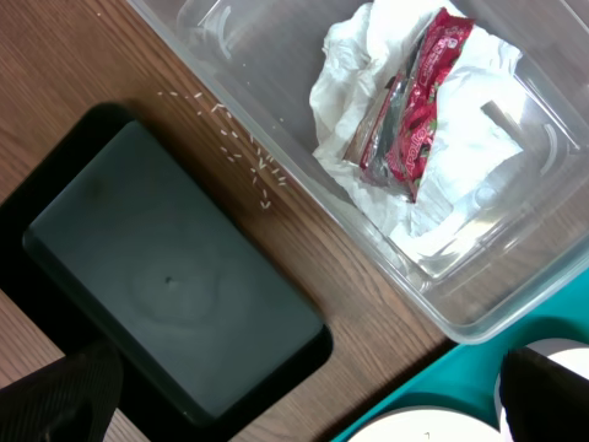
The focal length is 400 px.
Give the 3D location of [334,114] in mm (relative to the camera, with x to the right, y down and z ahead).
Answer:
(31, -82, 307)

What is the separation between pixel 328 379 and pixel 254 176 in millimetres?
197

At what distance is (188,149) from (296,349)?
7.94 inches

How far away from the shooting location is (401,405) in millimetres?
352

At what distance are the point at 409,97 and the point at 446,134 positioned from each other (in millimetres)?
60

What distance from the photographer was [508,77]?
0.298m

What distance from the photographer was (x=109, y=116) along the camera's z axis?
33.6 cm

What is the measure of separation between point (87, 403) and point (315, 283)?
0.910 feet

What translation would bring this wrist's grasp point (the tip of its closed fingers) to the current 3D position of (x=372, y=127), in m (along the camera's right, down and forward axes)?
(0.049, -0.097, 0.171)

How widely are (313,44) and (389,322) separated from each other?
0.802 feet

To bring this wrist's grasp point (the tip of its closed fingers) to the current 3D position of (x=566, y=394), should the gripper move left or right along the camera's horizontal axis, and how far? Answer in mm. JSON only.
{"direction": "right", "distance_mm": 46}

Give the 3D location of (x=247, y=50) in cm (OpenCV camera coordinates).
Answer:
(-3.8, -13.9, 32.9)

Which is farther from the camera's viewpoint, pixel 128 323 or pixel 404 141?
pixel 128 323

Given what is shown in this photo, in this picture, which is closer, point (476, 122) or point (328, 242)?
point (476, 122)

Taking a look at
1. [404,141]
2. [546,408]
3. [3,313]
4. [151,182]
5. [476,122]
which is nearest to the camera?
[546,408]

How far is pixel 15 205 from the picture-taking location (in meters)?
0.354

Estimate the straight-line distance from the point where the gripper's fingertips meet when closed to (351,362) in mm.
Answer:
285

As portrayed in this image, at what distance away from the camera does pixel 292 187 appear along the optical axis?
345 millimetres

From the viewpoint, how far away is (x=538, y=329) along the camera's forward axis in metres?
0.333

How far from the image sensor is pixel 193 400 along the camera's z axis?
38.0cm

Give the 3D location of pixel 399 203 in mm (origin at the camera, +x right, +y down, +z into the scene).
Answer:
(78, -13, 292)

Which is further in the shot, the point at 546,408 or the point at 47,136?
the point at 47,136

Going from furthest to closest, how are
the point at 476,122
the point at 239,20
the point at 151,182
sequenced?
1. the point at 151,182
2. the point at 239,20
3. the point at 476,122

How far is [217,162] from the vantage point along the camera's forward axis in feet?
1.146

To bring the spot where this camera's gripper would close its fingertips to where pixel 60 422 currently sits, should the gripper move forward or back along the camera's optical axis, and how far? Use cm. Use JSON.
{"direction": "back", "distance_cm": 1.8}

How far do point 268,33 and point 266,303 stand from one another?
0.751 ft

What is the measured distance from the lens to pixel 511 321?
23.4 centimetres
